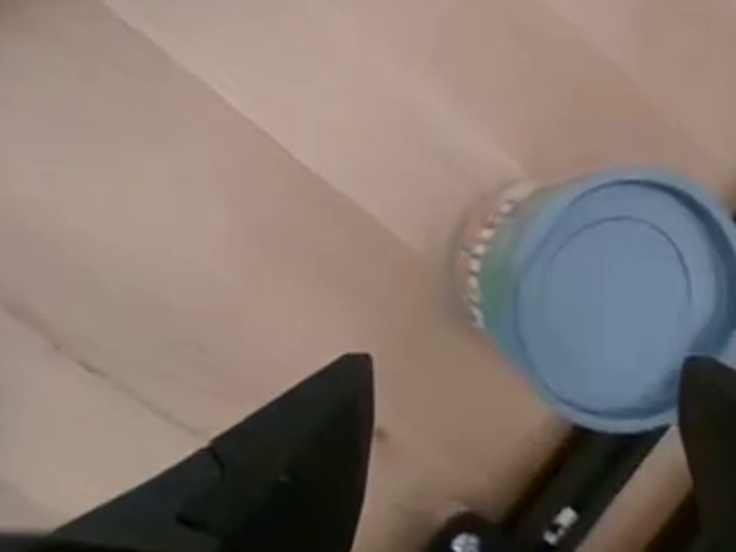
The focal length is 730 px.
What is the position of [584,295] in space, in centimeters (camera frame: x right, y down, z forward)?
(5.4, 0.5, 17.6)

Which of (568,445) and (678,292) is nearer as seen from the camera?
(678,292)

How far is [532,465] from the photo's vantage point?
258 mm

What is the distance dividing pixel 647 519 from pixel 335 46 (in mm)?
198

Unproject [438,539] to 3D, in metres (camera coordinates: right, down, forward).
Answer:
(0.024, 0.088, 0.244)

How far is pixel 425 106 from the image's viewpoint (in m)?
0.244

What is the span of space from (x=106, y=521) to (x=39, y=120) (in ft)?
0.667

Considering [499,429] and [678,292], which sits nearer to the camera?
[678,292]

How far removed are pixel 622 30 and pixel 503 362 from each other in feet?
0.406

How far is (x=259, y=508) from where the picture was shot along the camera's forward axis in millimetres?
63

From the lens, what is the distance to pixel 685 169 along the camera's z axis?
251 mm

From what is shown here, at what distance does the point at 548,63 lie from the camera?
0.245m

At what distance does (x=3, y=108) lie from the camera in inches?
9.29

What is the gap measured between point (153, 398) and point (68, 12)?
123 millimetres

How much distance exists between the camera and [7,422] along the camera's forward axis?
0.805ft

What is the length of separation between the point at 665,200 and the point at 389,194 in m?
0.097

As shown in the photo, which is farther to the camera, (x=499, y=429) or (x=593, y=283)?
(x=499, y=429)

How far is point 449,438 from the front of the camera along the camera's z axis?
0.255 meters

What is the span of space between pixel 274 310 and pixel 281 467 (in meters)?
0.179

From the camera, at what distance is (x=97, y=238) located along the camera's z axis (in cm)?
24.2

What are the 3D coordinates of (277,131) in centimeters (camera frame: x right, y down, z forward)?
(-2.8, -4.7, 24.2)
